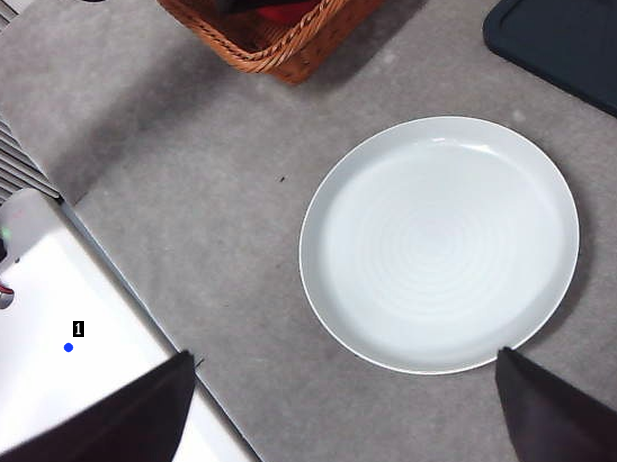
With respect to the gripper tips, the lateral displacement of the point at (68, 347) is 0.23 m to the left.
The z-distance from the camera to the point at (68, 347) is 0.43 m.
